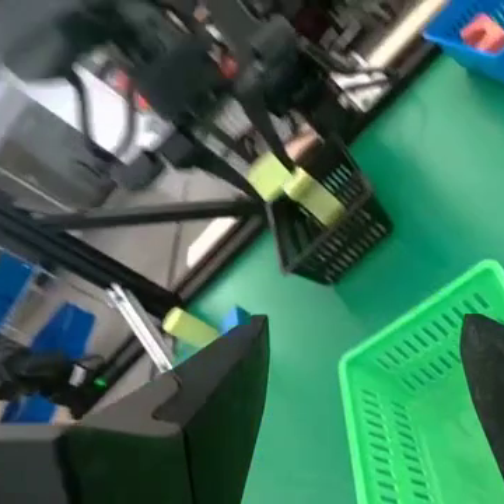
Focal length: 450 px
If I wanted my jaws lined up with the yellow block @ x=182, y=324, how far would I slide sideways? [centimetres] Format: JSON Count right as positive. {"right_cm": -16.4}
Moving forward 71 centimeters along where it's aimed, does the hand stay short of the yellow block @ x=182, y=324? Format: JSON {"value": false}
